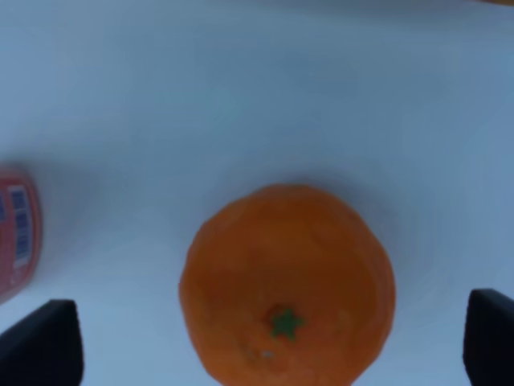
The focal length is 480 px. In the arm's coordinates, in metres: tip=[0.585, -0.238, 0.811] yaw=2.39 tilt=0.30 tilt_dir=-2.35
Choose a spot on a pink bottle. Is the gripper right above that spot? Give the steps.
Pink bottle: at (20, 213)
Where the gripper would land: (270, 294)
Gap right in the picture ≈ -0.091 m
Gap up in the picture ≈ 0.019 m
Picture right, in the arm's axes = (cos(yaw), sin(yaw)) = (cos(2.39), sin(2.39)) = (-0.731, 0.683)
Picture up, in the arm's axes = (-sin(yaw), cos(yaw)) = (-0.683, -0.731)
Move = gap right × picture right + gap up × picture up = -0.091 × (-0.731, 0.683) + 0.019 × (-0.683, -0.731) = (0.054, -0.076) m
Goal = tip + move = (0.585, -0.238) + (0.054, -0.076) = (0.639, -0.314) m
Length of the move = √(0.054² + (-0.076)²) = 0.093 m
Lined up (within 0.02 m)? 0.093 ≥ 0.02, so no
